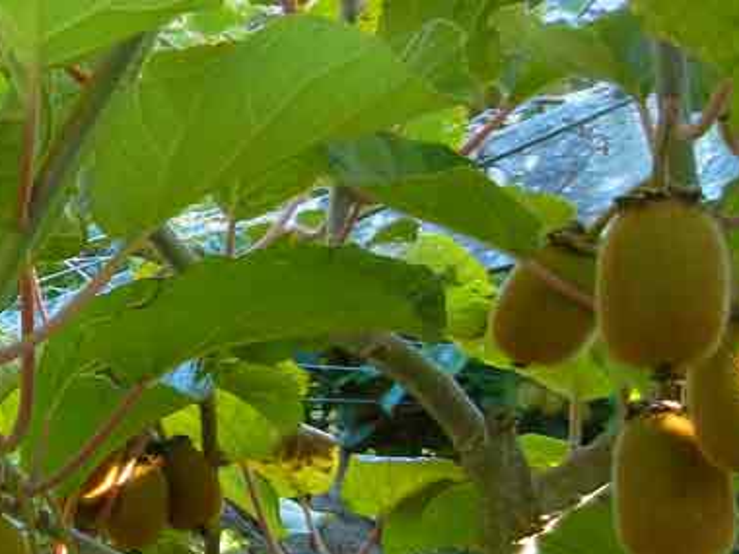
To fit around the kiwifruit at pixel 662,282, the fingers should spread 5.3 centimetres.
